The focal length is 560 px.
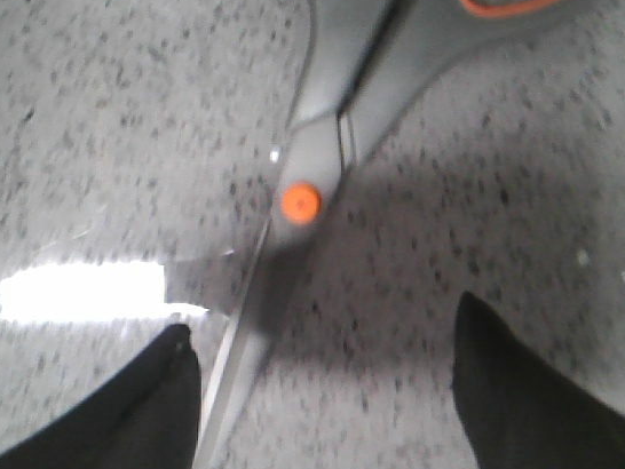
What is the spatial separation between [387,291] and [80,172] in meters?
0.090

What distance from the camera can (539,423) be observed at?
0.257 ft

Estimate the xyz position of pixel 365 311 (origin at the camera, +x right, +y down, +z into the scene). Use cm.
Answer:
(1.5, 2.2, 15.8)

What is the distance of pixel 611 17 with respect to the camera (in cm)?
14.5

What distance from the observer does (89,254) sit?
0.516 ft

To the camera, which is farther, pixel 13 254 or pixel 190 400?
pixel 13 254

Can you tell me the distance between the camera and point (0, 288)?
159 mm

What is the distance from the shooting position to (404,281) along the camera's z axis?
0.514 ft

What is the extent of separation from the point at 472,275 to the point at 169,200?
86 mm

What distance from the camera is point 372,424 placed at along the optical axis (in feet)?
0.536

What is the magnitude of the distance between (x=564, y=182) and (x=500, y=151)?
1.9 centimetres

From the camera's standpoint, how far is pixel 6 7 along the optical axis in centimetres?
14.8

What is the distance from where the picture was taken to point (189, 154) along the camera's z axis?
0.501ft

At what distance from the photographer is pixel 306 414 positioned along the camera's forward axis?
0.163m

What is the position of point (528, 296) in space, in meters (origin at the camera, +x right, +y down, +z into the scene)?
(0.060, 0.017, 0.157)

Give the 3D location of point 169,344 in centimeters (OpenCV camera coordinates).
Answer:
(-2.5, 2.0, 10.3)

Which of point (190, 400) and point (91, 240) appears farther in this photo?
point (91, 240)

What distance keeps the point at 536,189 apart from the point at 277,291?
2.98 inches

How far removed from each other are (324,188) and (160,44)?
0.058 metres

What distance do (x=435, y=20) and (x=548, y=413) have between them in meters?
0.102

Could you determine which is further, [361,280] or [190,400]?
[361,280]
